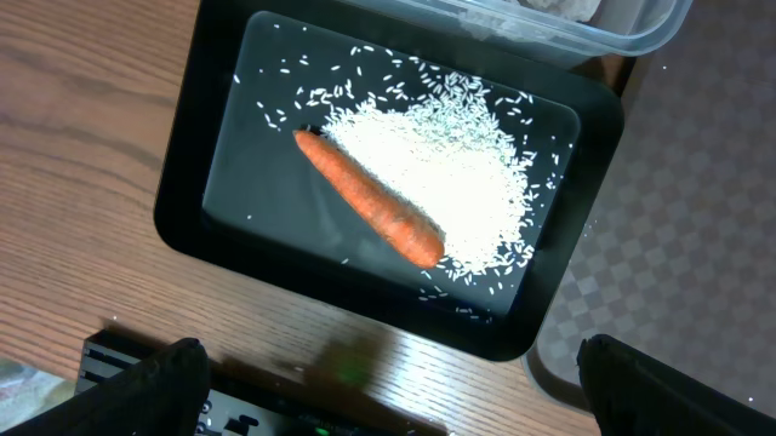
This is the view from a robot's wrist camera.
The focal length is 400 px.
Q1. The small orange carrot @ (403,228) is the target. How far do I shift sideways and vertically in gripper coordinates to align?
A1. right by 0.009 m and down by 0.051 m

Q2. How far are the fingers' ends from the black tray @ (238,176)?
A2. 0.242 m

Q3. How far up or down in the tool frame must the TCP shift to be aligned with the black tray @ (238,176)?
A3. down by 0.030 m

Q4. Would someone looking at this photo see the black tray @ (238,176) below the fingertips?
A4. no

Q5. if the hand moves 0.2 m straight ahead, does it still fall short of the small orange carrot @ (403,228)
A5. no

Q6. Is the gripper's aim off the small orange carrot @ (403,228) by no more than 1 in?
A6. no

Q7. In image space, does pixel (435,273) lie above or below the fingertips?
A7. above

